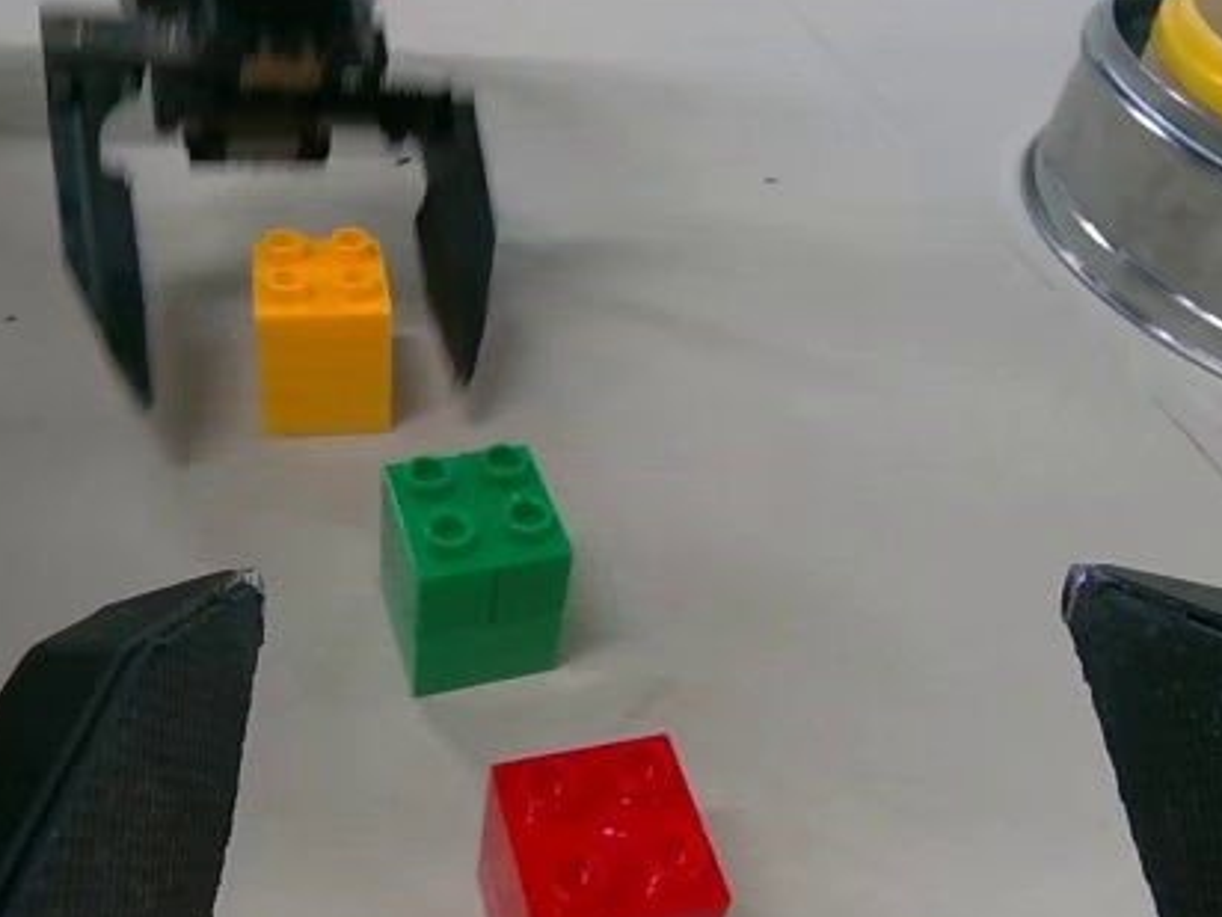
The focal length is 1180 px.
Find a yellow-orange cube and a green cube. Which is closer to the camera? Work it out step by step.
Yellow-orange cube: pixel (321, 289), depth ≈ 26.0 cm
Green cube: pixel (473, 541), depth ≈ 21.5 cm
Depths: 21.5 < 26.0
Closer to the camera: green cube
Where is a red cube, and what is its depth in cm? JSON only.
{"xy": [600, 873], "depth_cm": 17.1}
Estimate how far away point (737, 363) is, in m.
0.32
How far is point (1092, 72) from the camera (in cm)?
36.9
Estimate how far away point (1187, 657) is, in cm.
8.3
